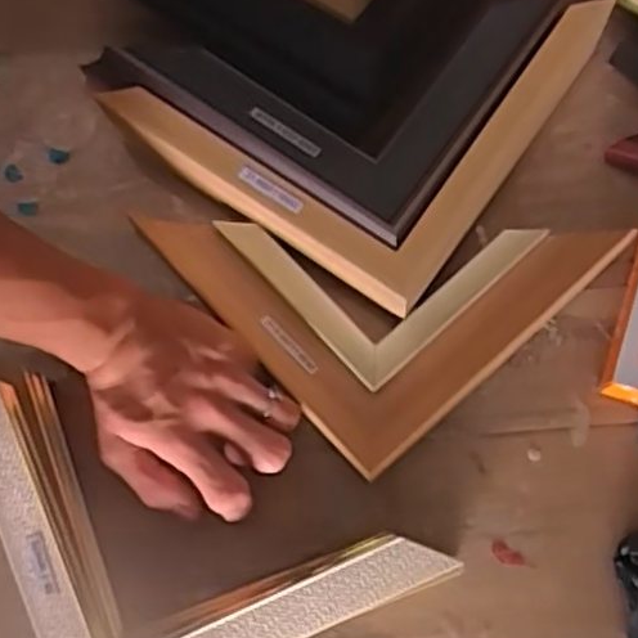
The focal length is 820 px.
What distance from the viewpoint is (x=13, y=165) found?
1.624 ft

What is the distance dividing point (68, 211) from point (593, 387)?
0.318 m

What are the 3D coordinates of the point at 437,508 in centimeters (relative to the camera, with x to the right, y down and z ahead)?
(6.5, 10.4, 44.4)

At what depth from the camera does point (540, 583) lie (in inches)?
16.93

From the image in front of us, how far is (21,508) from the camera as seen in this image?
0.413 m

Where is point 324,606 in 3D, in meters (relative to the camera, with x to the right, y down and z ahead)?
(0.003, 0.140, 0.398)

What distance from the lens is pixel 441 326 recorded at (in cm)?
44.6

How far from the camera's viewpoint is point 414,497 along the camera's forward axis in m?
0.447

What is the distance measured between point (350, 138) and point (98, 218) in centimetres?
15.6

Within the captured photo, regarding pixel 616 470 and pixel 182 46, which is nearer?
pixel 616 470

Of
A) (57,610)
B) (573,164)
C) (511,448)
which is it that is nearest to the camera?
(57,610)

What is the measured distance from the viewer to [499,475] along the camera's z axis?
444mm

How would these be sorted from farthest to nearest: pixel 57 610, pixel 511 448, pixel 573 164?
pixel 573 164
pixel 511 448
pixel 57 610

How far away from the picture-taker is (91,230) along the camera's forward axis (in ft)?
1.590

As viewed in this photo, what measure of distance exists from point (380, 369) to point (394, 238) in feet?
0.242

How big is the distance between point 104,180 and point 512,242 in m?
0.239

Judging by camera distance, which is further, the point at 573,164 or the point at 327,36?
the point at 573,164

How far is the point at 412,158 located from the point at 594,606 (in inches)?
10.12

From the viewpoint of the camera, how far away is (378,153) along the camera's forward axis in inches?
17.46

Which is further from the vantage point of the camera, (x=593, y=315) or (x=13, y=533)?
(x=593, y=315)

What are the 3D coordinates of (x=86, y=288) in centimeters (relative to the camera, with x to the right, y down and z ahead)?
(-11.2, -1.5, 40.3)

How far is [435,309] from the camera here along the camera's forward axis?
1.469ft

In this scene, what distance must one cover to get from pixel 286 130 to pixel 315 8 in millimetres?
63
